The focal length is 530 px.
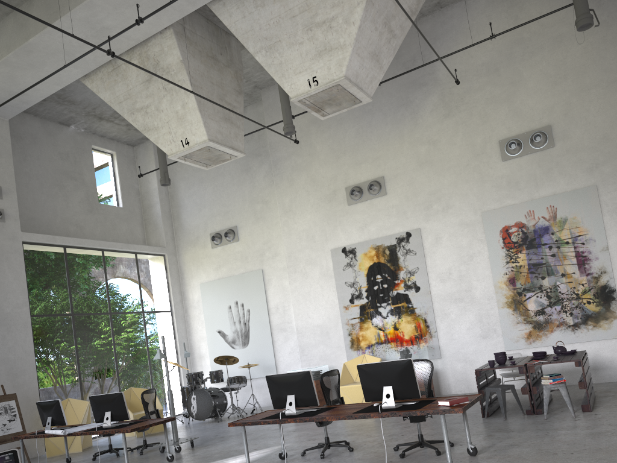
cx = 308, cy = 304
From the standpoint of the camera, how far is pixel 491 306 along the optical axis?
11419mm

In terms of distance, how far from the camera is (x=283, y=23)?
9106mm

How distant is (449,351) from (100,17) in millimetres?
9516

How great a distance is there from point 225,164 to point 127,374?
2236cm

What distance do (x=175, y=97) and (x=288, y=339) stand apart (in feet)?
22.4

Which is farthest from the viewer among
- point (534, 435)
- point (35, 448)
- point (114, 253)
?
point (114, 253)

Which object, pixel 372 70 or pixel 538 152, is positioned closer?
pixel 372 70

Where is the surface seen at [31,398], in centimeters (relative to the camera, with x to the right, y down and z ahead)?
(-619, 209, 1184)

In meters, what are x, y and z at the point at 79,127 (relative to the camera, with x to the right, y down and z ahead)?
(-6.47, -5.03, 14.98)

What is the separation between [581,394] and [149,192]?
43.2ft

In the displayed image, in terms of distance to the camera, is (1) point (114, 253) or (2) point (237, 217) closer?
(2) point (237, 217)

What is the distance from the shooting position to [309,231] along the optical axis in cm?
1367

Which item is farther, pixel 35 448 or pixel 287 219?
pixel 287 219

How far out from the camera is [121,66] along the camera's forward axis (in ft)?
35.2

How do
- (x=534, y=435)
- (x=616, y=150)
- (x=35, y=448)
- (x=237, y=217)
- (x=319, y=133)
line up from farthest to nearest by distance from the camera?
1. (x=237, y=217)
2. (x=319, y=133)
3. (x=35, y=448)
4. (x=616, y=150)
5. (x=534, y=435)

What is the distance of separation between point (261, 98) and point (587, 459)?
12.6m

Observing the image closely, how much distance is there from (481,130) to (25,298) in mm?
10864

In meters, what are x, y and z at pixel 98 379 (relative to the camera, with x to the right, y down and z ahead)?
(-12.43, 4.40, 31.34)

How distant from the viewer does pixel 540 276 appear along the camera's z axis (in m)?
10.9

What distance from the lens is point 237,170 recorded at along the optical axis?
15.4 m

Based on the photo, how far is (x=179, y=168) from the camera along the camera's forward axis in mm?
16494

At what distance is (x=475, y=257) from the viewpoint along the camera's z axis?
456 inches

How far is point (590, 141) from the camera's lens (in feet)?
34.2
